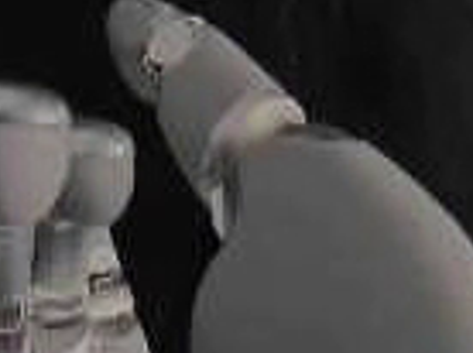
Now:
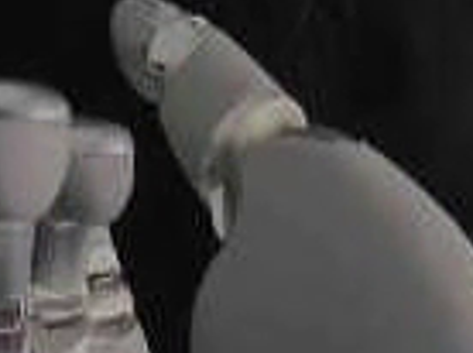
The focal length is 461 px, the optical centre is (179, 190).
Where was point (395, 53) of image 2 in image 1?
[384, 46]
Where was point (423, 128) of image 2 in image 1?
[411, 123]
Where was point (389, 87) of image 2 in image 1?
[377, 81]
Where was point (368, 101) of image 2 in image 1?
[356, 94]
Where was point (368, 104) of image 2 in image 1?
[356, 98]
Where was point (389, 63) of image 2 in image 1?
[377, 57]
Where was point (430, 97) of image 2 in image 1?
[418, 92]
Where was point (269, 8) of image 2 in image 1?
out of view
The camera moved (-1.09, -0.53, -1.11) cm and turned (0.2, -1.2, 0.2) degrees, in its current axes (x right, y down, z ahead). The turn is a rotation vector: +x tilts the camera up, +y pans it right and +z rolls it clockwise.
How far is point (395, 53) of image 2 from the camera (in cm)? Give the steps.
Same point in image 1: (384, 46)
Lens distortion: too large to triangulate
Estimated depth ≈ 83.6 cm
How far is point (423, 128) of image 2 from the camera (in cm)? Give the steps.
Same point in image 1: (411, 123)
Lens distortion: too large to triangulate
Estimated depth ≈ 86.2 cm
